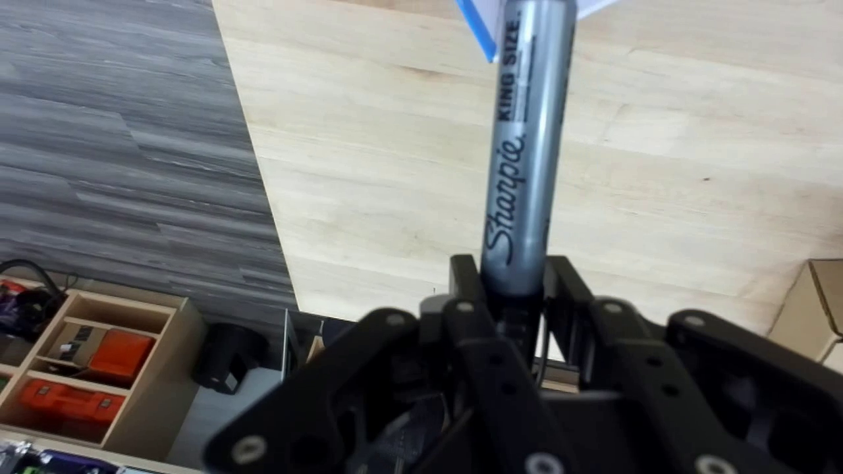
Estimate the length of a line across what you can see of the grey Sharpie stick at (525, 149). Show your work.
Actual span ≈ 1.9 cm
Opposite edges: (492, 146), (558, 152)
Span in the image = √((558 - 492)² + (152 - 146)²) = 66 px
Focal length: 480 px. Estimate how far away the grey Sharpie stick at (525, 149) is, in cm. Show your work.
Depth = focal length × actual span / span in the image = 480 × 1.9 / 66 = 13.8 cm
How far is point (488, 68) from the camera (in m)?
0.356
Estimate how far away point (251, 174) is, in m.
1.919
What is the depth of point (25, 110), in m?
1.878
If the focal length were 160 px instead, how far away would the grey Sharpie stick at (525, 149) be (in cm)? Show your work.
Depth = focal length × actual span / span in the image = 160 × 1.9 / 66 = 4.6 cm
